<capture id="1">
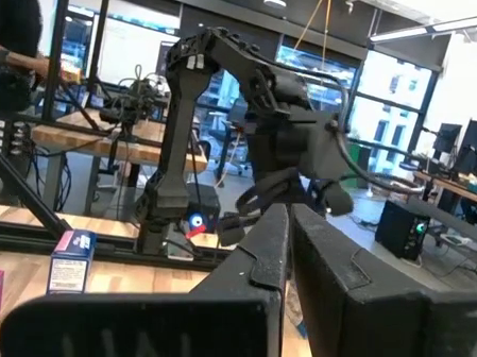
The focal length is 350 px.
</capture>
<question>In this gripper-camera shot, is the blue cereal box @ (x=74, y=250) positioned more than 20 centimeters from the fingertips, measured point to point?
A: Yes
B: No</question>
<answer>A: Yes</answer>
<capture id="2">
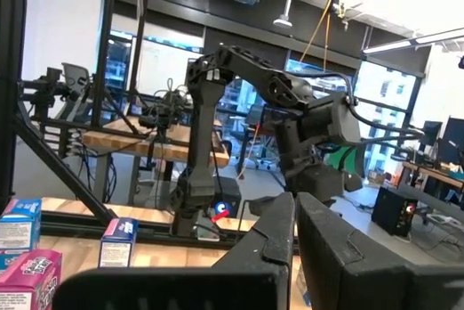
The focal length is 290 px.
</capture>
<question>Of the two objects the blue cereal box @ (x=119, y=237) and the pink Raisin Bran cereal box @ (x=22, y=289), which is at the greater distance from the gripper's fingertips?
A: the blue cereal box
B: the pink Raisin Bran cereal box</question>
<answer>A: the blue cereal box</answer>
